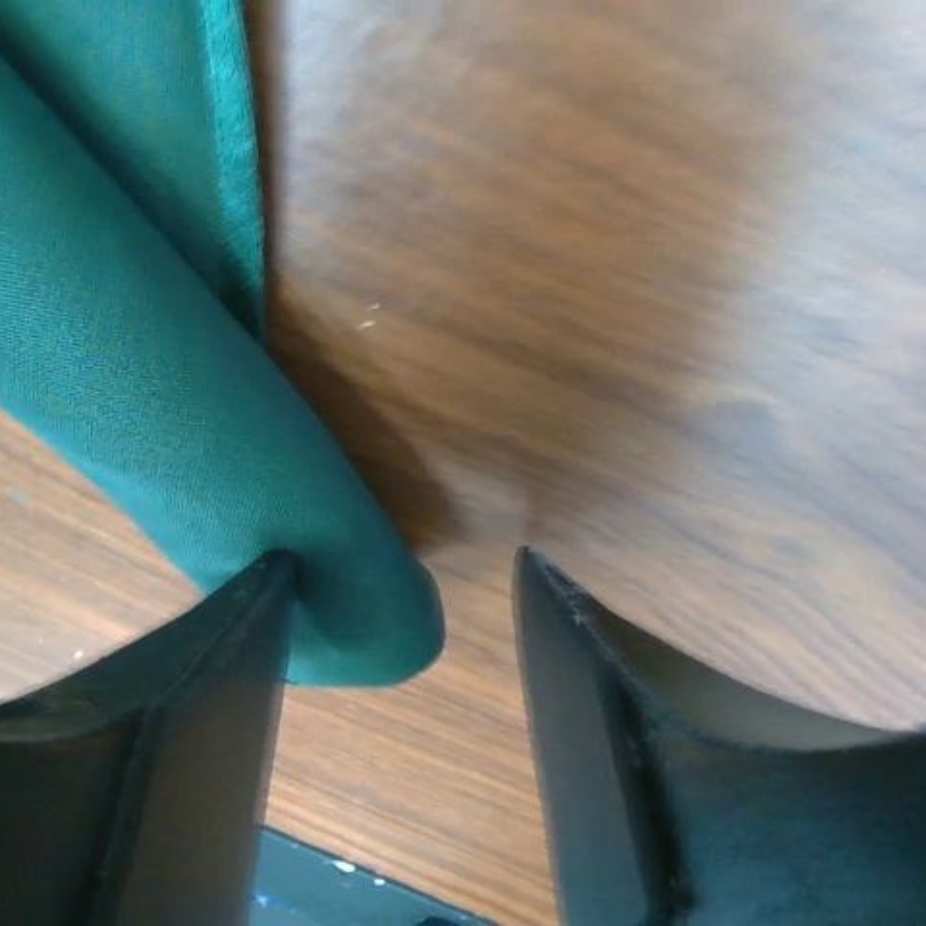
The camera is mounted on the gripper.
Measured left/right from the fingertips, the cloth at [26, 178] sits 2 inches to the left.
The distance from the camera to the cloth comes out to 4 inches.
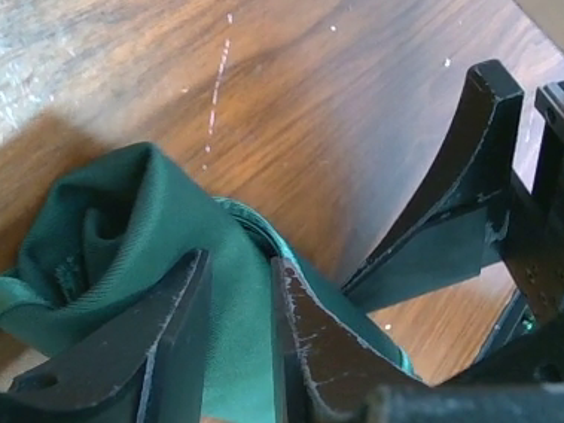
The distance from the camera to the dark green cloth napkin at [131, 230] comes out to 5 inches.
